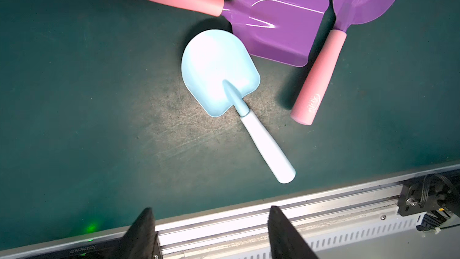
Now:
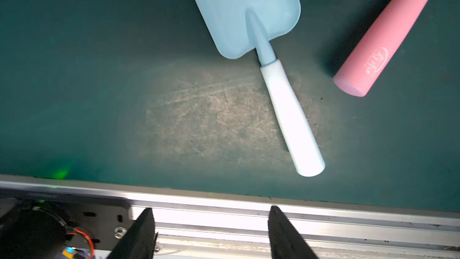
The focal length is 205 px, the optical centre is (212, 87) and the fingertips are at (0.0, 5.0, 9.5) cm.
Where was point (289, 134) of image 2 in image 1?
[267, 157]
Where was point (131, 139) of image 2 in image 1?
[150, 187]
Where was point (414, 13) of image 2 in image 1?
[331, 67]
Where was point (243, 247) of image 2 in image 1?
[249, 240]
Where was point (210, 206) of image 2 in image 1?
[218, 218]
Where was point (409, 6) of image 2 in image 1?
[326, 65]
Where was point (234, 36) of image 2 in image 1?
[217, 100]
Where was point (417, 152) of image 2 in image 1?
[355, 143]
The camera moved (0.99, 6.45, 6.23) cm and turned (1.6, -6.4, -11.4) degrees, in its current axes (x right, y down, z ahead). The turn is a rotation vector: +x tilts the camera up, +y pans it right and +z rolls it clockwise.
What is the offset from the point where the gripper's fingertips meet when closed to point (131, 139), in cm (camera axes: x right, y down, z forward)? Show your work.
In image 1: (150, 187)
Lens distortion: small, but non-square pixels can throw off triangulation
Estimated depth ≈ 21.5 cm
Right of the camera ≈ -8.5 cm
Down from the camera ≈ 5.0 cm
Offset = (right, down, depth) - fingertips = (-8.5, 5.0, 21.5) - (0.0, 5.0, 9.5) = (-8.5, 0.0, 12.0) cm
Between the fingers? no
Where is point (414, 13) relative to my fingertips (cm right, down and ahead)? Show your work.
In image 1: (331, 67)
Lens distortion: small
Corrected for the turn = (331, 67) rotated by (-1.6, 6.4, 11.4) degrees = (365, 100)
Disparity in y = 100 - 13 = 87 px
Pixels from centre = 100 - 87 = 13 px
Depth = (focal length · move down - pixels from centre · move ahead) / disparity = (205 · 6.45 - 13 · 6.23) / 87 = (1322.25 - 80.99) / 87 = 1241.26 / 87 = 14.3 cm
Right of the camera ≈ 14.2 cm
Down from the camera ≈ -4.9 cm
Offset = (right, down, depth) - fingertips = (14.2, -4.9, 14.3) - (0.0, 5.0, 9.5) = (14.2, -9.9, 4.8) cm
Between the fingers? no
